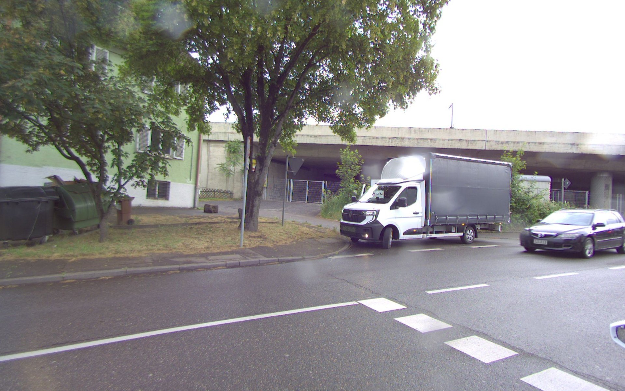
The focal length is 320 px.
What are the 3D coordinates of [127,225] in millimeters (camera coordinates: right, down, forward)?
(-6103, 858, 10447)

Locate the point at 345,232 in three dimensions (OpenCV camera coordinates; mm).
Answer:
(1054, 1126, 10980)

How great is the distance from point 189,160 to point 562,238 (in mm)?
17034

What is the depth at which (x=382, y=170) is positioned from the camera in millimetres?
12445

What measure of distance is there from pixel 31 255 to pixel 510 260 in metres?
11.6

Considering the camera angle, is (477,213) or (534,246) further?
(477,213)

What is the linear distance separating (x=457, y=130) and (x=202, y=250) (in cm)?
2688

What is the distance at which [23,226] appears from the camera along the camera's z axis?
7.87 meters

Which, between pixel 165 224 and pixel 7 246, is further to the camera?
pixel 165 224

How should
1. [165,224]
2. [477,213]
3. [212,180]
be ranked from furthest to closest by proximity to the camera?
[212,180]
[477,213]
[165,224]

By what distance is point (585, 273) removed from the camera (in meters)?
6.91

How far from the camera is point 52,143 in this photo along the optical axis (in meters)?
8.72

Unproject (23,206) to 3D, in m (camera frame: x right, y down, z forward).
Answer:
(-7.12, 0.21, 7.83)

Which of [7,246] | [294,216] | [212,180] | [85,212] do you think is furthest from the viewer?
[212,180]

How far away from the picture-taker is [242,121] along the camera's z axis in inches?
470

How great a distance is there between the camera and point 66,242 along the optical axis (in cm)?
833

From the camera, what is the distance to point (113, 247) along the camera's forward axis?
321 inches

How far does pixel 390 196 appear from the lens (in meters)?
10.8

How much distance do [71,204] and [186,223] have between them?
353cm

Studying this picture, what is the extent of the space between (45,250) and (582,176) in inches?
1894

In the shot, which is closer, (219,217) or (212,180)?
(219,217)

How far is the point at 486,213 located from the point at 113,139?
1341 cm

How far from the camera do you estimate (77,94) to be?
6.94 metres
